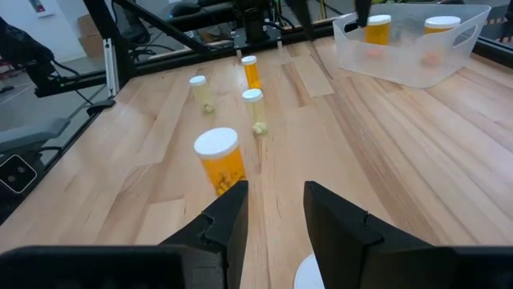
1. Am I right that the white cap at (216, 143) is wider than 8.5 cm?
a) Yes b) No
b
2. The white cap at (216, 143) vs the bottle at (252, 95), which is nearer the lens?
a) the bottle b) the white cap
b
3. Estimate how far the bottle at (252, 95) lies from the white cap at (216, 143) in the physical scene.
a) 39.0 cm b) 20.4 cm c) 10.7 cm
c
